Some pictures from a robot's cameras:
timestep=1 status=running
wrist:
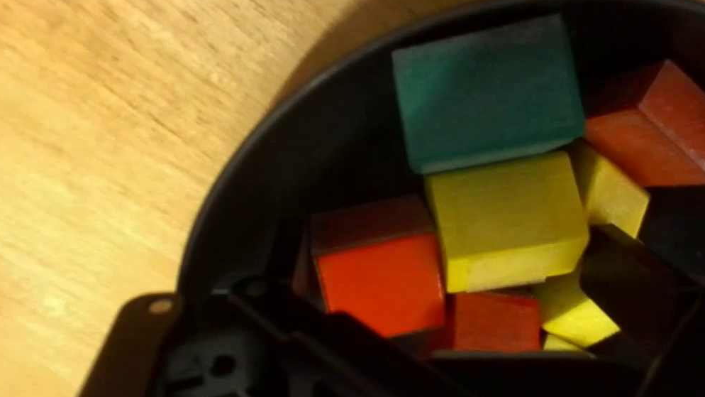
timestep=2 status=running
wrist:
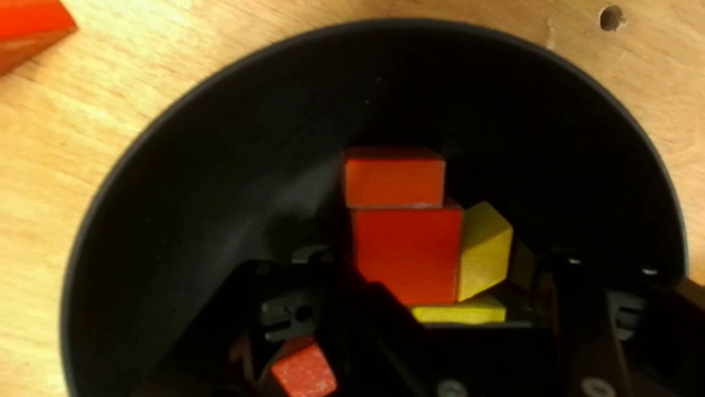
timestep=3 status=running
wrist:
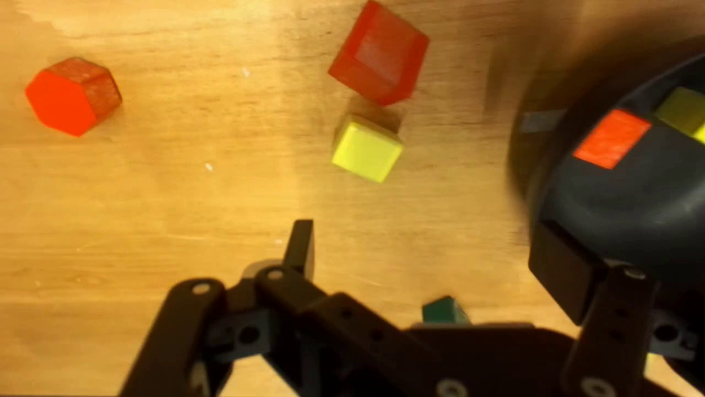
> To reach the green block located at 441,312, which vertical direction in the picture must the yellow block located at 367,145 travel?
down
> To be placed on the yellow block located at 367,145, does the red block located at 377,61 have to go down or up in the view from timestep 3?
down
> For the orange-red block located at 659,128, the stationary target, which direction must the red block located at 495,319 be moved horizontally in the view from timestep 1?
right
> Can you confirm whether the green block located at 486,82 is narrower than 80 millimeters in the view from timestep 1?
Yep.
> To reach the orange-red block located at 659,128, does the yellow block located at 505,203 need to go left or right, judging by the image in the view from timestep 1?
right
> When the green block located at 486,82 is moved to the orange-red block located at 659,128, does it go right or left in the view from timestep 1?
right
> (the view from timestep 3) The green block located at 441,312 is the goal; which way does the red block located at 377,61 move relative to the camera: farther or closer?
farther
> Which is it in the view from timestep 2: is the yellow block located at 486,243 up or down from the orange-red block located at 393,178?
down
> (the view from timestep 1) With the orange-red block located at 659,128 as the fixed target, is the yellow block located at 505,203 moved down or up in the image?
up
